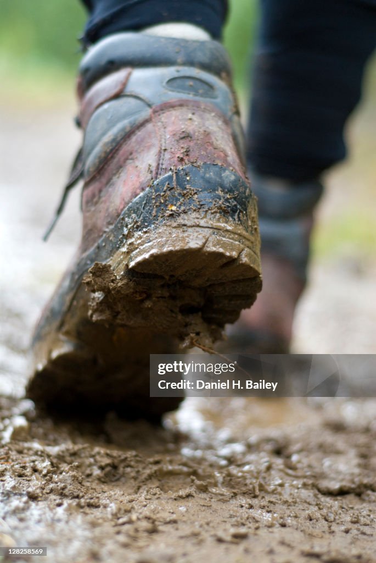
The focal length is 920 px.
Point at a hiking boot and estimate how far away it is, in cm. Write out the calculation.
Pixel: (148, 224)
Opposite edges: (112, 407), (185, 41)
Span in pixels = √((185 − 112)² + (407 − 41)²) = 373 px
Actual span ≈ 21.0 cm
Distance from the camera = focal length × actual span ÷ span in pixels = 920 × 21.0 ÷ 373 = 51.8 cm
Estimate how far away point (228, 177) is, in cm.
49.3
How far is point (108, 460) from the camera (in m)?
0.513
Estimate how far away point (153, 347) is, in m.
0.561
